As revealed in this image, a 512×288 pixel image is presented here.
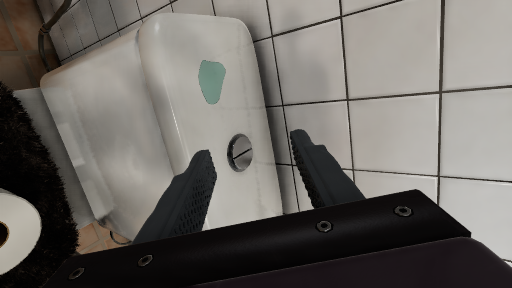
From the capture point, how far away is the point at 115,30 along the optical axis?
1.883ft

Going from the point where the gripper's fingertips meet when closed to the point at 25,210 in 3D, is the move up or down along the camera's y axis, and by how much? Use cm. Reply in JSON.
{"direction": "down", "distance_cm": 8.2}

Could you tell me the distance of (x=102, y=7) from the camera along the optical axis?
22.53 inches

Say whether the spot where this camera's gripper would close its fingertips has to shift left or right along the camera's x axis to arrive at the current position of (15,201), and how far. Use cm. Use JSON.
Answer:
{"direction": "left", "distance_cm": 31.6}

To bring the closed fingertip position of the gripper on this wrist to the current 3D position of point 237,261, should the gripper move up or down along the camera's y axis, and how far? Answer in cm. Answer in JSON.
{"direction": "down", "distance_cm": 2.1}

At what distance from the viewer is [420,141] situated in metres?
0.298

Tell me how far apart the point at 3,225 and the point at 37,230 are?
38 millimetres

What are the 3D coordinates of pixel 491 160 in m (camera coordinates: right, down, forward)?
(0.254, 0.018, 0.266)

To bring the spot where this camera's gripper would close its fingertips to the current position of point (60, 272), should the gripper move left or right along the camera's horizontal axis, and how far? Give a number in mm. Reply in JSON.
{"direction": "left", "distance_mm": 55}

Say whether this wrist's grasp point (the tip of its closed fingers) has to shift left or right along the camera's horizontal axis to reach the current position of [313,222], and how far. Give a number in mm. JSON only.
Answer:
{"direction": "right", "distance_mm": 19}

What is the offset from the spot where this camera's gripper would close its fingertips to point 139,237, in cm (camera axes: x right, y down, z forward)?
(-4.3, 2.9, -8.8)

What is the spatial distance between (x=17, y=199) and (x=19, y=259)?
0.266ft

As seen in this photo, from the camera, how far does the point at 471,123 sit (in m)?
0.265

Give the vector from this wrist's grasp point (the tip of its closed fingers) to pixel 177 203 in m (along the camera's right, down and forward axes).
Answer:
(-0.035, 0.020, -0.068)

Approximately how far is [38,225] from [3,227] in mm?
38

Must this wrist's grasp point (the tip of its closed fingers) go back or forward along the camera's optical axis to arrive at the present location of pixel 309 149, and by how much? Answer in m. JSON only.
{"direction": "back", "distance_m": 0.046}

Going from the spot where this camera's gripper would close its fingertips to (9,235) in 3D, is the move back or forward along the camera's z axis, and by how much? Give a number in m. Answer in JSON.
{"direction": "forward", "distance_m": 0.137}

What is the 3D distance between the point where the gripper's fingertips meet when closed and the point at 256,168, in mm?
190

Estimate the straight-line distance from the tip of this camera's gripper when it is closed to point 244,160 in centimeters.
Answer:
15.6

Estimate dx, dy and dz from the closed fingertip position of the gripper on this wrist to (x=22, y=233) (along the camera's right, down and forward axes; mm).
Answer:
(-312, 113, 147)
